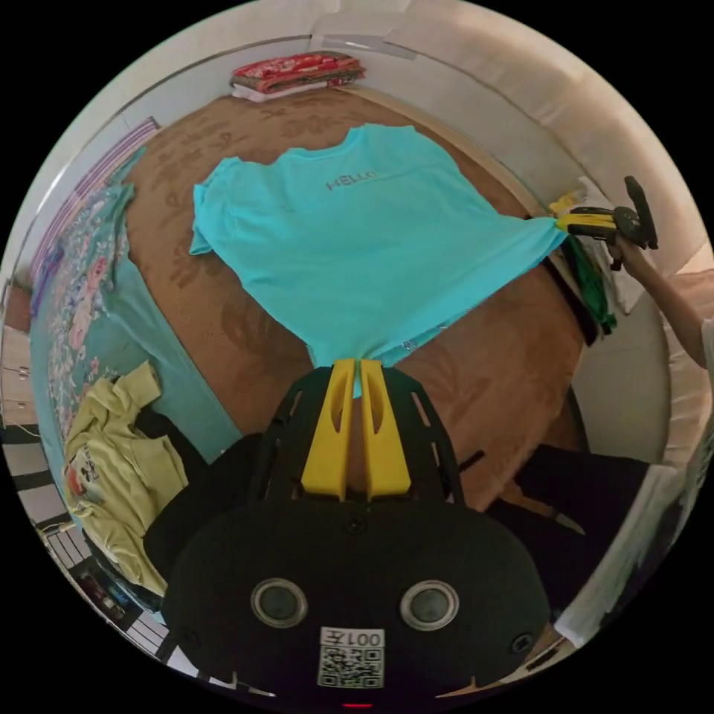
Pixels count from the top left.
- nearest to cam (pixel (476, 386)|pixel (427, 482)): Pixel (427, 482).
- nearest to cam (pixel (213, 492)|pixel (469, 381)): Pixel (213, 492).
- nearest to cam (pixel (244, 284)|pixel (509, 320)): Pixel (244, 284).
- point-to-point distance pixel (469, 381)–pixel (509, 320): 14.9 cm.
